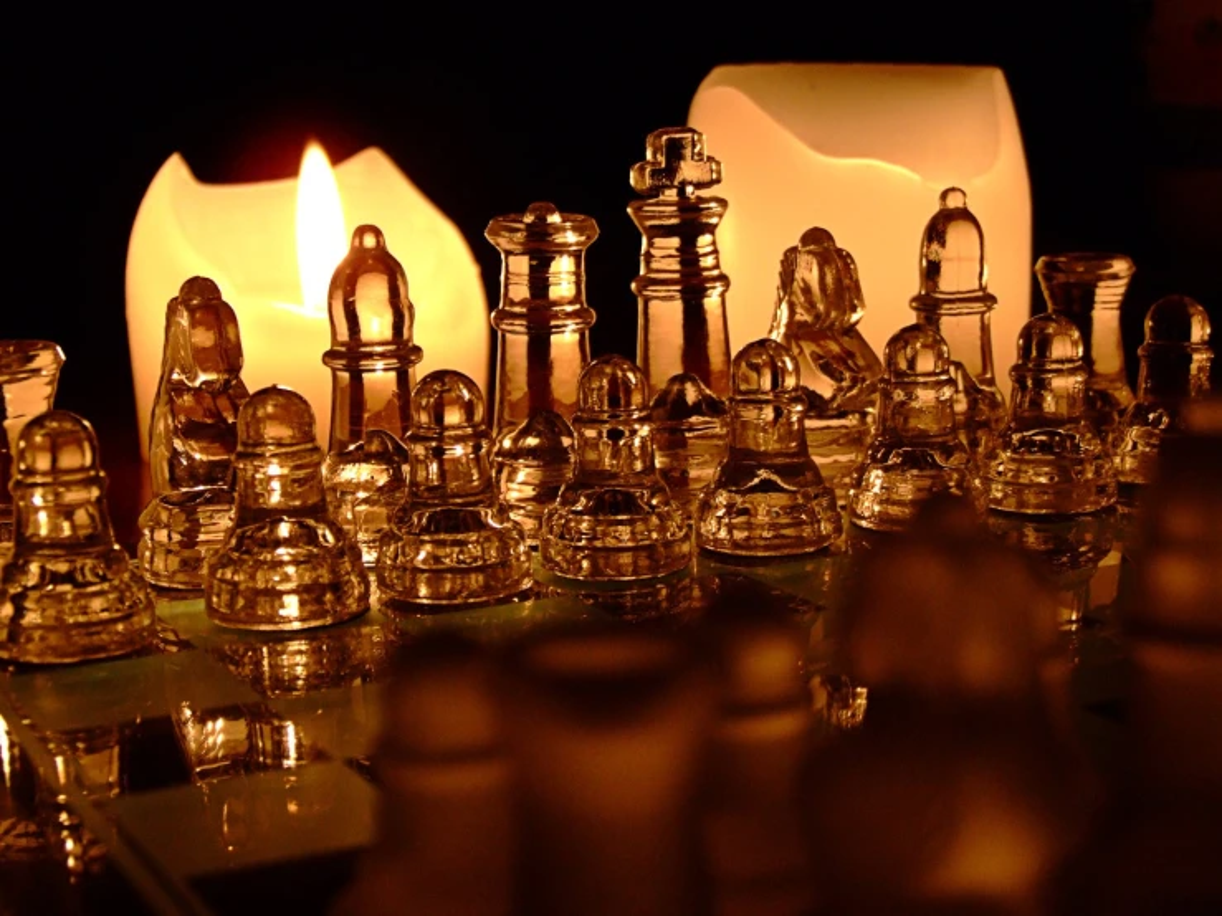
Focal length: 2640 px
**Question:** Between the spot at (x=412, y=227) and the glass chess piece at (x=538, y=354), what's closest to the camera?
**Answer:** The glass chess piece at (x=538, y=354) is closer to the camera.

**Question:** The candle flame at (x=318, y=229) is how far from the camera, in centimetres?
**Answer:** Roughly 52.3cm.

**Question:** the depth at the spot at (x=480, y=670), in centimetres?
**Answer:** I'd say 26.0cm.

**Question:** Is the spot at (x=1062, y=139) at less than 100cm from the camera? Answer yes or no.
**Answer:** yes

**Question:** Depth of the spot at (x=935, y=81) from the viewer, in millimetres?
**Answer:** Estimated at 610mm.

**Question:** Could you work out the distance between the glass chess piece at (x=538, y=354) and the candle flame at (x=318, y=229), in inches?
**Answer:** The distance is about 5.1in.

